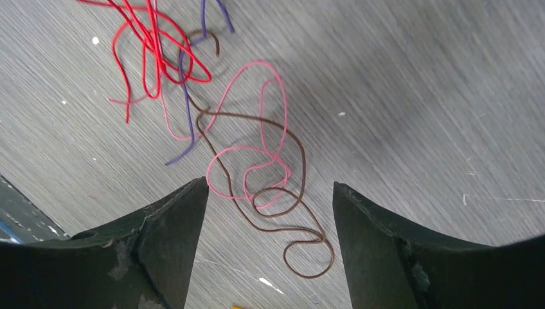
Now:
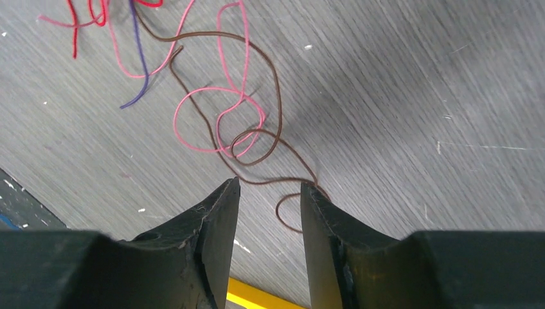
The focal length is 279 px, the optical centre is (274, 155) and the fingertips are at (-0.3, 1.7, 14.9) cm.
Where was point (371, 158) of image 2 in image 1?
[400, 209]
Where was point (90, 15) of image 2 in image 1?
[144, 88]
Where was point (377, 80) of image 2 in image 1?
[405, 141]
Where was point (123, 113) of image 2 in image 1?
[166, 169]
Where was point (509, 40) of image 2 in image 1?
[525, 109]
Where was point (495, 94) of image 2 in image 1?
[515, 154]
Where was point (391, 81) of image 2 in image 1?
[418, 143]
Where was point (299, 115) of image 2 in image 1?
[331, 170]
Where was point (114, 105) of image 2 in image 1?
[159, 162]
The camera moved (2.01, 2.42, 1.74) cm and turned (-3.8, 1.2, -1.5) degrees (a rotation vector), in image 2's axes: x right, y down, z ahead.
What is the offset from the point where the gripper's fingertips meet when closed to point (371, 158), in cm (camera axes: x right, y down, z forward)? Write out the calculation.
In image 1: (400, 209)
Lens distortion: small
Corrected for the turn = (400, 209) rotated by (3.8, -1.2, 1.5) degrees = (391, 193)
Disparity in y = 193 - 158 = 35 px
Pixels from centre = 193 - 155 = 38 px
Depth = (focal length * move down - pixels from centre * move ahead) / disparity = (279 * 2.42 - 38 * 1.74) / 35 = (675.18 - 66.12) / 35 = 609.06 / 35 = 17.4 cm
Right of the camera = (x - centre x) * depth / focal length = (371 - 274) * 17.4 / 279 = 6.0 cm
Down from the camera = (y - centre y) * depth / focal length = (158 - 155) * 17.4 / 279 = 0.2 cm
From the fingertips = (right, down, depth) - fingertips = (6.0, 0.2, 17.4) - (-0.3, 1.7, 14.9) = (6.3, -1.5, 2.5) cm
Between the fingers? no
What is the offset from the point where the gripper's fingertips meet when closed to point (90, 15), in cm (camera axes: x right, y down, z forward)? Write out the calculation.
In image 1: (144, 88)
Lens distortion: small
Corrected for the turn = (144, 88) rotated by (3.8, -1.2, 1.5) degrees = (136, 64)
Disparity in y = 64 - 15 = 49 px
Pixels from centre = 64 - 155 = -91 px
Depth = (focal length * move down - pixels from centre * move ahead) / disparity = (279 * 2.42 - (-91) * 1.74) / 49 = (675.18 - (-158.34)) / 49 = 833.52 / 49 = 17.0 cm
Right of the camera ≈ -11.3 cm
Down from the camera ≈ -8.7 cm
From the fingertips = (right, down, depth) - fingertips = (-11.3, -8.7, 17.0) - (-0.3, 1.7, 14.9) = (-11.0, -10.4, 2.1) cm
Between the fingers? no
